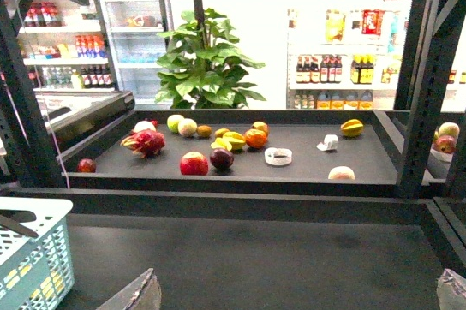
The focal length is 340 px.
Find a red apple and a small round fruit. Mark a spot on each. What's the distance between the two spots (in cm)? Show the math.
Red apple: at (193, 164), depth ≈ 110.1 cm
Small round fruit: at (222, 158), depth ≈ 116.5 cm
Offset across the image ≈ 9.0 cm
Depth offset = 116.5 − 110.1 = 6.4 cm
Total distance = √(offset across the image² + depth offset²) = √(9.0² + 6.4²) = 11.0 cm
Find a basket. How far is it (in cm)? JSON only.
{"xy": [32, 278], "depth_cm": 56.8}
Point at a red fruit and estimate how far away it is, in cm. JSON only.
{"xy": [86, 166], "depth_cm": 114.8}
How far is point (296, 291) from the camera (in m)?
0.695
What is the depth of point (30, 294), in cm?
56.0
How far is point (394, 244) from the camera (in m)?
0.817
